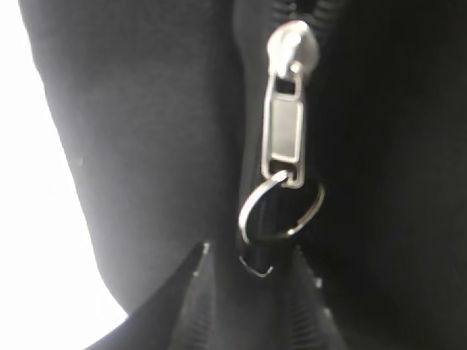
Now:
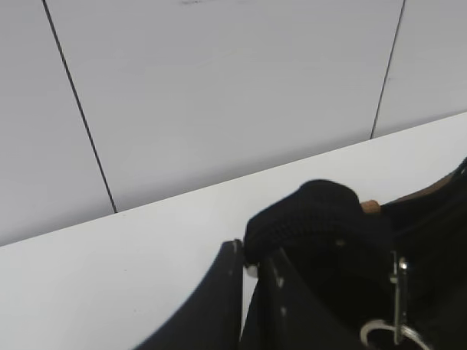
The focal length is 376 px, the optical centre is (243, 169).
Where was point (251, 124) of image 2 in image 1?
out of view
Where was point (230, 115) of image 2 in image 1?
out of view
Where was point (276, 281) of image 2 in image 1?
on the gripper
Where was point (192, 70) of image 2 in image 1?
out of view
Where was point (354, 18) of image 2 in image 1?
out of view
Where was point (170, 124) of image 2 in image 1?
out of view
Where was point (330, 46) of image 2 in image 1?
out of view
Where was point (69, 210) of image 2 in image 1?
out of view
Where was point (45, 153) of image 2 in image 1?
out of view
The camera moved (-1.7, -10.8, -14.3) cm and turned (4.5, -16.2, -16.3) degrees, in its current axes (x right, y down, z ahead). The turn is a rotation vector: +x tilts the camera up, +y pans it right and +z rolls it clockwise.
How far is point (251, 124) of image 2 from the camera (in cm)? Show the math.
In image 1: out of view, so can't triangulate
Depth by eye ~ 49.2 cm
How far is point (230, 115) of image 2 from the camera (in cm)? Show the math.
In image 1: out of view, so can't triangulate
Depth by eye ~ 47.0 cm
